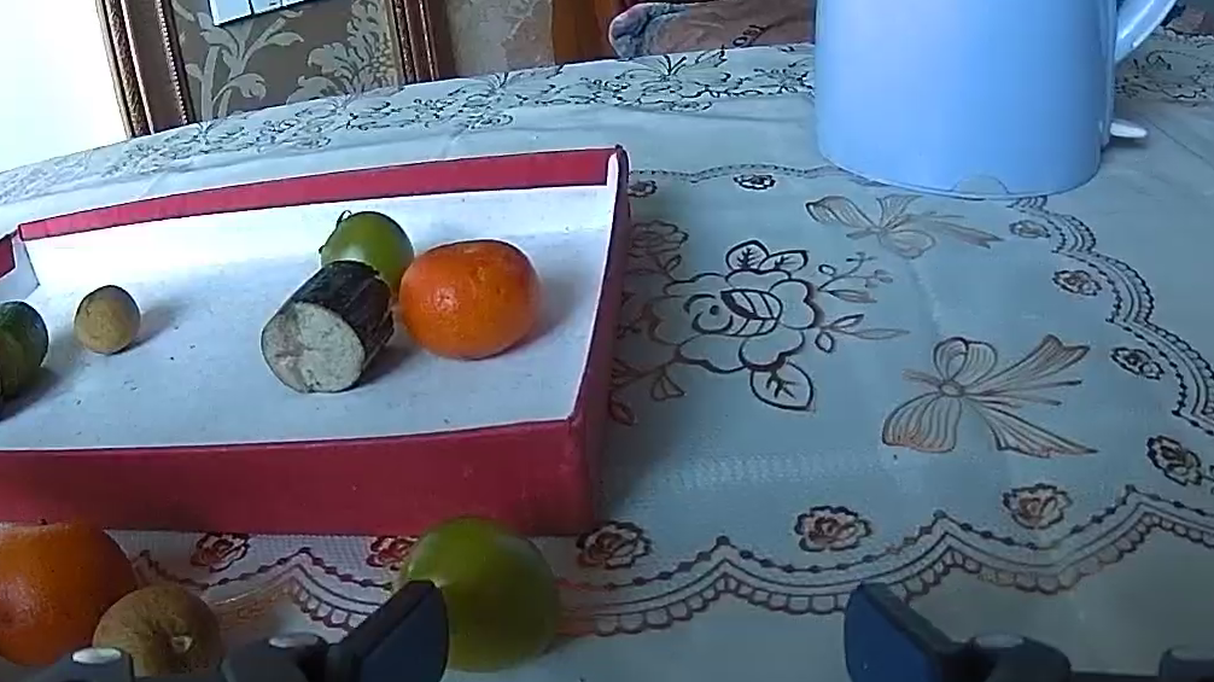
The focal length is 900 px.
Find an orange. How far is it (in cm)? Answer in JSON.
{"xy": [467, 297], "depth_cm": 26.9}
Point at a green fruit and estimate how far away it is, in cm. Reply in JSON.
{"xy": [501, 592], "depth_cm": 16.8}
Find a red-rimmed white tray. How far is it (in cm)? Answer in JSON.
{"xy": [205, 460], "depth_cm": 20.0}
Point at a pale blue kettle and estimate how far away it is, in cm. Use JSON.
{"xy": [970, 35], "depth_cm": 35.4}
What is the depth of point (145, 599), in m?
0.158
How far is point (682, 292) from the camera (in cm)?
31.7
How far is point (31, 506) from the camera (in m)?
0.220
